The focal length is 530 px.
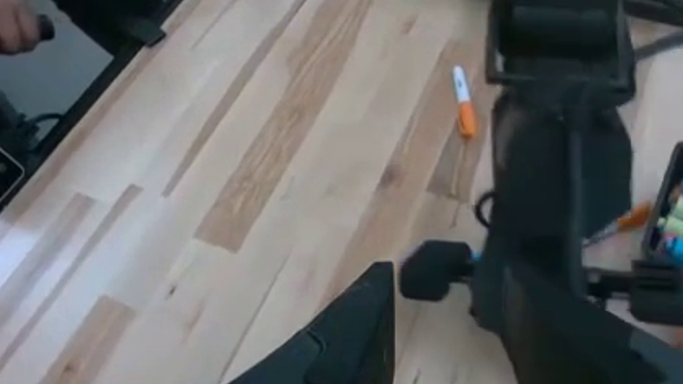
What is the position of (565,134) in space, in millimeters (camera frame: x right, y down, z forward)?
(104, -27, 237)

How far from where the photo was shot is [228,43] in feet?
1.96

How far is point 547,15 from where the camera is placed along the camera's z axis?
254 mm

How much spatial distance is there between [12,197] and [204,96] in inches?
7.77

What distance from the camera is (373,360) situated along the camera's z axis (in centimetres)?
7.3

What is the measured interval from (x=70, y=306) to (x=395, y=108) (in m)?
0.33

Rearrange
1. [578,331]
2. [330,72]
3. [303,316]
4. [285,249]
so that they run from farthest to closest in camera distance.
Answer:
[330,72]
[285,249]
[303,316]
[578,331]

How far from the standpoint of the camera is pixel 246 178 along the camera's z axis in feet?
1.65

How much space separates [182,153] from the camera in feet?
1.73

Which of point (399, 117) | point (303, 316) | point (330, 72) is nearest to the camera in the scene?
point (303, 316)

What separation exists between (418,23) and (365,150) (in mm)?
176

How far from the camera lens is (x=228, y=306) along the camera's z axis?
44.1 centimetres

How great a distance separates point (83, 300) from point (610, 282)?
40.7 cm

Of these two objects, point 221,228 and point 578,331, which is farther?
point 221,228

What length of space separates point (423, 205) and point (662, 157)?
0.739 feet

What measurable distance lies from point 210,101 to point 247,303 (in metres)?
0.22

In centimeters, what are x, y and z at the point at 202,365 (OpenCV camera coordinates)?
(-10.5, 13.3, 42.0)

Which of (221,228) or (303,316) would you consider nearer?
(303,316)

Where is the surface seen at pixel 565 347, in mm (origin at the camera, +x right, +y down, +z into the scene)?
(31, 22, 72)

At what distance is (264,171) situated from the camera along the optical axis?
504 mm

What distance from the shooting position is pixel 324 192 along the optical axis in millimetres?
484

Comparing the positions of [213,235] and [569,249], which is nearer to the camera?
[569,249]

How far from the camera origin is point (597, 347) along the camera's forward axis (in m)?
0.07
